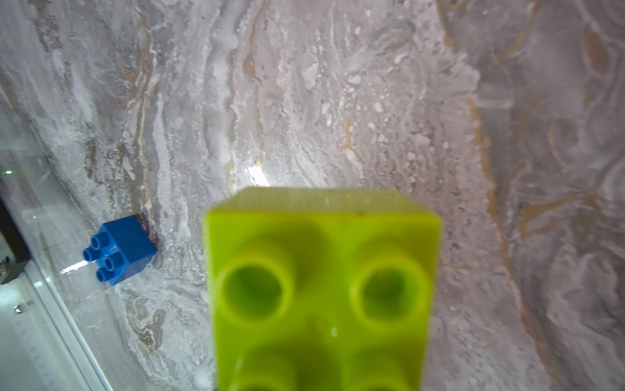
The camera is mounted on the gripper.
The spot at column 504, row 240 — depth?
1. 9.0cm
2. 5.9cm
1
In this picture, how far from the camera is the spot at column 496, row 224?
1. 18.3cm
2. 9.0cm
2
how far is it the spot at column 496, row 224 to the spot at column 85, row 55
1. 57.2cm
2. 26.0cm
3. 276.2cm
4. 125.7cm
2
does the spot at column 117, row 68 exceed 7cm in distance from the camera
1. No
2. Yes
2
